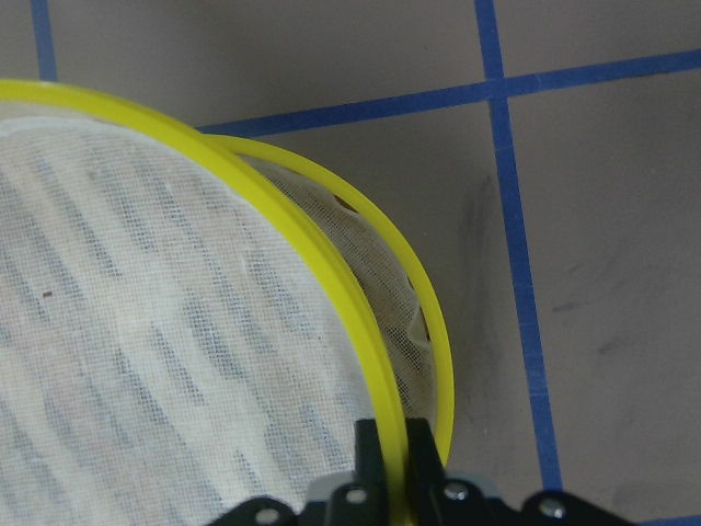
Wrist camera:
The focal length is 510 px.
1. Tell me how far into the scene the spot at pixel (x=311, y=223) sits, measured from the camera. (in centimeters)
Approximately 14.1 centimeters.
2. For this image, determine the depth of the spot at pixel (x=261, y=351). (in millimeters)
About 166 millimeters from the camera.
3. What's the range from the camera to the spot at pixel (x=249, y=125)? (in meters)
I'd say 0.272 meters.
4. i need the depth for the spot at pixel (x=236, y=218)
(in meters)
Roughly 0.160 meters.
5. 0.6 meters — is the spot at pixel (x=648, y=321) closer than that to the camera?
yes
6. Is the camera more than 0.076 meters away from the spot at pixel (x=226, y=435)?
yes
